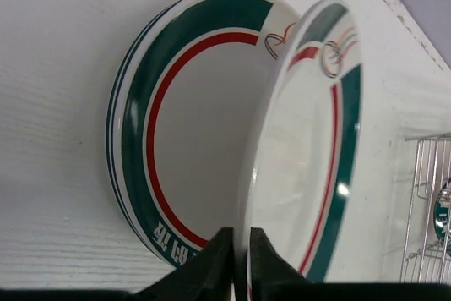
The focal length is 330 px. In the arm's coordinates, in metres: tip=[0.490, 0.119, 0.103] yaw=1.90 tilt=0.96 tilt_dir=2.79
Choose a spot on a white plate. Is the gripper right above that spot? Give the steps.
White plate: pixel (311, 150)
Spot straight below the gripper: (165, 207)
Gap right in the image ≈ 0.095 m
Gap up in the image ≈ 0.032 m
Image right, in the arm's axes = (cos(yaw), sin(yaw)) = (cos(1.90), sin(1.90)) = (-0.323, 0.946)
Image up, in the arm's axes = (-sin(yaw), cos(yaw)) = (-0.946, -0.323)
Move = gap right * image right + gap up * image up = 0.095 * (-0.323, 0.946) + 0.032 * (-0.946, -0.323) = (-0.061, 0.080) m
Target = tip + move = (0.490, 0.119) + (-0.061, 0.080) = (0.429, 0.199) m
Length of the move = sqrt((-0.061)^2 + 0.080^2) = 0.101 m
Lined up (within 0.02 m)? 0.101 >= 0.02, so no
